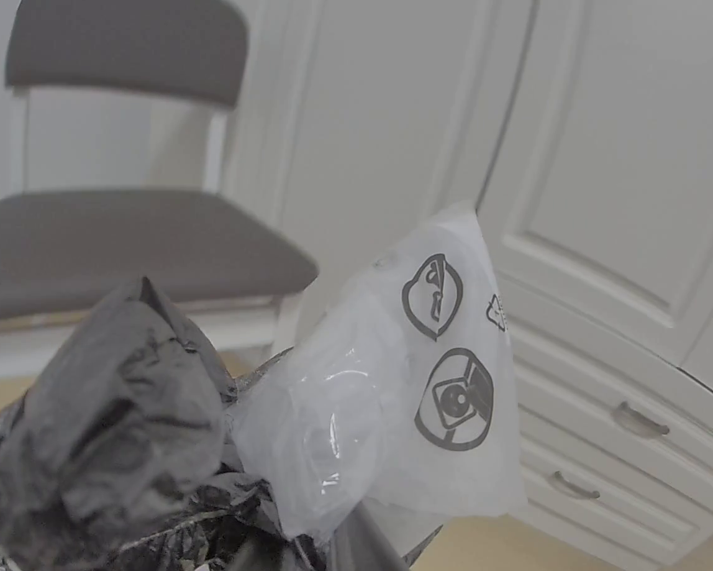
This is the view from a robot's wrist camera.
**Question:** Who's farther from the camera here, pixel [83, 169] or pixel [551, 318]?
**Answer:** I think pixel [83, 169].

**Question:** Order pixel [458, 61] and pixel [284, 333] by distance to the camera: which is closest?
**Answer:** That would be pixel [284, 333].

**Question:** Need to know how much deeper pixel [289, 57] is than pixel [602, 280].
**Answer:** About 3.8 in further away.

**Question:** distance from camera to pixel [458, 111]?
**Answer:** The camera is 17.4 in from pixel [458, 111].

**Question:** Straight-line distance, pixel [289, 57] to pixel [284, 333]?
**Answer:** Just about 19.5 in.

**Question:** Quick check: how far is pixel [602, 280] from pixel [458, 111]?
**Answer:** I get 12.4 in.

